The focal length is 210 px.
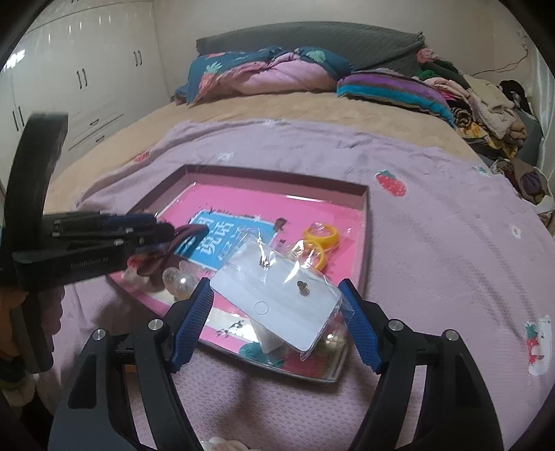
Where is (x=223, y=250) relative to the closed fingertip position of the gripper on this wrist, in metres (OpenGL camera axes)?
(-0.060, 0.011, -0.107)

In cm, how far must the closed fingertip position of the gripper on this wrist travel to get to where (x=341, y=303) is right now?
4.2

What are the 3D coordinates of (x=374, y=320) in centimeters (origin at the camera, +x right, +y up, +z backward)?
(4.2, -3.9, -7.6)

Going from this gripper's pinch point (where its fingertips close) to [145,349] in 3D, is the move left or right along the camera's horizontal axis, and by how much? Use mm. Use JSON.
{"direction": "left", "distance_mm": 47}

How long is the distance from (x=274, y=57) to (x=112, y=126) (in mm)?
1907

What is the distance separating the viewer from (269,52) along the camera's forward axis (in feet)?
3.13

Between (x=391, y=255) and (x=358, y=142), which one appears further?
(x=358, y=142)

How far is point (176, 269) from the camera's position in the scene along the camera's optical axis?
185mm

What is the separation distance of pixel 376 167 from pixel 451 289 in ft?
0.82

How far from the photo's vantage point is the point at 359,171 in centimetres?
33.3

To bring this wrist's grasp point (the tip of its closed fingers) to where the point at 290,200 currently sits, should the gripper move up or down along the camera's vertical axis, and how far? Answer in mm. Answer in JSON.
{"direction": "up", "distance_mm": 75}

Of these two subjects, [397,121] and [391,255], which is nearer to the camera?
[391,255]

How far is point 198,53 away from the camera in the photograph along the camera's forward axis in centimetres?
158.4

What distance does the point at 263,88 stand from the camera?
1002 millimetres

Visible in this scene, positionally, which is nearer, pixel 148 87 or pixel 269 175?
pixel 269 175

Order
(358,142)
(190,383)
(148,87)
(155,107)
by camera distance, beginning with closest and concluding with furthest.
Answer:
(190,383)
(358,142)
(148,87)
(155,107)

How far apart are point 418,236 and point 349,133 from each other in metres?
0.34

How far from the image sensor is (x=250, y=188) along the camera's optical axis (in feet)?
1.05

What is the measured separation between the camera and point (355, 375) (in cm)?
13.0

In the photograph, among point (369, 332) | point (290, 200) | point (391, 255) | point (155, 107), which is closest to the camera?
point (369, 332)

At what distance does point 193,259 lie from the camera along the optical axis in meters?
0.23

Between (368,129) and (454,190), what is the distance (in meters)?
0.32

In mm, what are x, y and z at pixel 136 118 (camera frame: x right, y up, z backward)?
(-1664, 1308, -1890)

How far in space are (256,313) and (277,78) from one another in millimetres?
1214

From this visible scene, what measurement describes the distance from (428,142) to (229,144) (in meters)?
0.55

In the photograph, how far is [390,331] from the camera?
0.218ft

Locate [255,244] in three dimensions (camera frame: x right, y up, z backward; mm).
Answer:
(-12, -9, -126)
